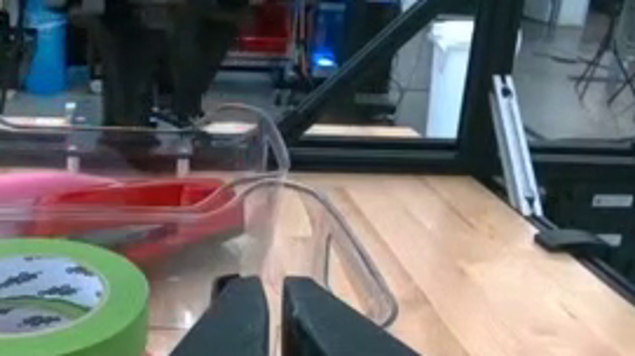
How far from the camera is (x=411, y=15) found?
0.787 meters

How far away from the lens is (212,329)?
0.278 ft

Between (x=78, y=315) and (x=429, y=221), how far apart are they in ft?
1.374

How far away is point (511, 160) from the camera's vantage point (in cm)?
75.9

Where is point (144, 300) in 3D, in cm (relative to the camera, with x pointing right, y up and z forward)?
(-8.0, -5.7, 34.2)

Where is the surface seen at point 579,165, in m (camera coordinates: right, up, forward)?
(0.271, 0.013, 0.844)

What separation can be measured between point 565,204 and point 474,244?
0.790 feet

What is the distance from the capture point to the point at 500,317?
533 mm

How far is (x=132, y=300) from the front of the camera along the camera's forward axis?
13.37 inches

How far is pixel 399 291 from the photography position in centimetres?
55.4

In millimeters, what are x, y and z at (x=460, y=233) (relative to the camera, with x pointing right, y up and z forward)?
(118, -47, 671)

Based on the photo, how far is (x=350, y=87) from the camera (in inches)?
31.30

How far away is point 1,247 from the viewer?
371 millimetres

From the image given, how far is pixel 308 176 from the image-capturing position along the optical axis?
30.44 inches

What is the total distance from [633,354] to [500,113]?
331 mm
